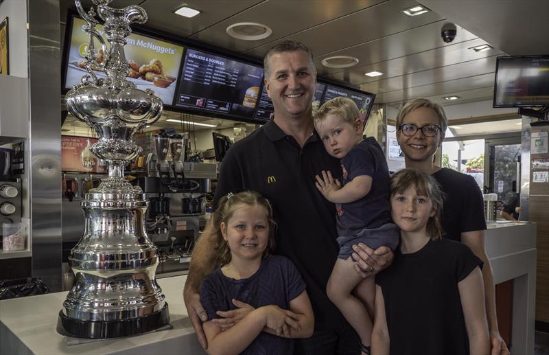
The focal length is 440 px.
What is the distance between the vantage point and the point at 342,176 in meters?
1.76

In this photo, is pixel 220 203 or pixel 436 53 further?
pixel 436 53

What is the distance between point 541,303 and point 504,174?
3842 millimetres

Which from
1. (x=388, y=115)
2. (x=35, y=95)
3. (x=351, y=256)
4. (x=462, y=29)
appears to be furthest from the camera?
(x=388, y=115)

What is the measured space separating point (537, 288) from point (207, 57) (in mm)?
4503

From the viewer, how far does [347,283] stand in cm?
159

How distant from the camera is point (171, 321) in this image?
4.92 feet

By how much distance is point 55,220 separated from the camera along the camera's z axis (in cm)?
339

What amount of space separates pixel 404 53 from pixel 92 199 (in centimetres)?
448

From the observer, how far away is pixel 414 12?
3873 mm

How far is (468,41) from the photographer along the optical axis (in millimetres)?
4668

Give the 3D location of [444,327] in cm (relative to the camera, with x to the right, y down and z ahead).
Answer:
(62, 55, 161)

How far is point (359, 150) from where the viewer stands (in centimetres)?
170

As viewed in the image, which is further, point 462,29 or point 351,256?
point 462,29

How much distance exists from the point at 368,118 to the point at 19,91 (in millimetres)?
5169

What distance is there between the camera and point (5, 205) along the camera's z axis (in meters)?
3.33

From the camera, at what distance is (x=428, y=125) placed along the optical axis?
6.16ft

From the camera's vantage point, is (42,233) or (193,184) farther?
(193,184)

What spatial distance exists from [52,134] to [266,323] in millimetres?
2749

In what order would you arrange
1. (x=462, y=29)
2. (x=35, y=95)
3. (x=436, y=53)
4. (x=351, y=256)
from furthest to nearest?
(x=436, y=53)
(x=462, y=29)
(x=35, y=95)
(x=351, y=256)

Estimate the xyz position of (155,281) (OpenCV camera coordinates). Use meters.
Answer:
(-0.41, 0.36, 1.51)

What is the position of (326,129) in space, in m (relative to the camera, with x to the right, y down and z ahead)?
(0.21, -0.19, 1.75)

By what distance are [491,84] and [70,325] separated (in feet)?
22.4
